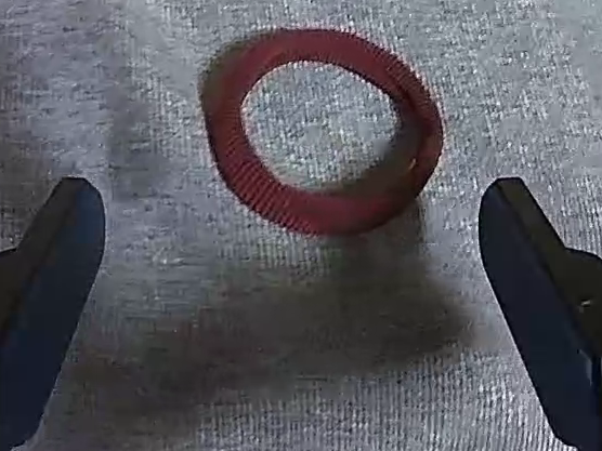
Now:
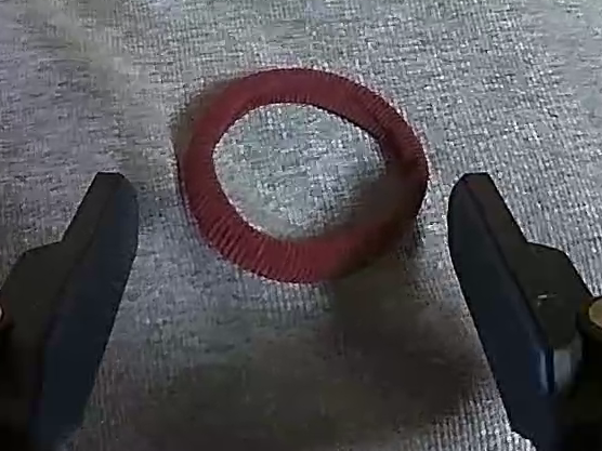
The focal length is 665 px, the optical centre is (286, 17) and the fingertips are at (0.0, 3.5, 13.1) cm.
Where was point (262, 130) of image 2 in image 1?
[288, 81]
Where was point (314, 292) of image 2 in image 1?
[329, 244]
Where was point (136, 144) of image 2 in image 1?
[166, 87]
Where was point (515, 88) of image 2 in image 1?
[528, 64]
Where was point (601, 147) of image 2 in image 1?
out of view
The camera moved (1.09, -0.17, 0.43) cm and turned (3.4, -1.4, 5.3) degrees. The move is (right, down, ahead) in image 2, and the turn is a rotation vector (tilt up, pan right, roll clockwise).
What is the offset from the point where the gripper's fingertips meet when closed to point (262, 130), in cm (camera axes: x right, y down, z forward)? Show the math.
In image 1: (288, 81)
Lens distortion: small
Without the rotation = (288, 81) rotated by (-3.4, 1.4, -5.3) degrees = (312, 120)
Shift in x = 312 - 262 = 50 px
Pixels from centre = 312 - 286 = 26 px
Depth = (focal length * move right - pixels from centre * move ahead) / shift = (665 * 1.09 - 26 * 0.43) / 50 = (724.85 - 11.18) / 50 = 713.67 / 50 = 14.3 cm
Right of the camera = (x - centre x) * depth / focal length = (262 - 286) * 14.3 / 665 = -0.5 cm
Down from the camera = (y - centre y) * depth / focal length = (130 - 17) * 14.3 / 665 = 2.4 cm
Offset = (right, down, depth) - fingertips = (-0.5, 2.4, 14.3) - (0.0, 3.5, 13.1) = (-0.5, -1.1, 1.2) cm
Between the fingers? maybe
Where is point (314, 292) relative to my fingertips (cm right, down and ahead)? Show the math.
In image 1: (329, 244)
Lens distortion: large, but it has little effect on this depth
Without the rotation = (329, 244) rotated by (-3.4, 1.4, -5.3) degrees = (370, 284)
Shift in x = 370 - 314 = 56 px
Pixels from centre = 370 - 286 = 84 px
Depth = (focal length * move right - pixels from centre * move ahead) / shift = (665 * 1.09 - 84 * 0.43) / 56 = (724.85 - 36.12) / 56 = 688.73 / 56 = 12.3 cm
Right of the camera: about 0.6 cm
Down from the camera: about 5.4 cm
Offset = (right, down, depth) - fingertips = (0.6, 5.4, 12.3) - (0.0, 3.5, 13.1) = (0.6, 1.9, -0.8) cm
Between the fingers? maybe
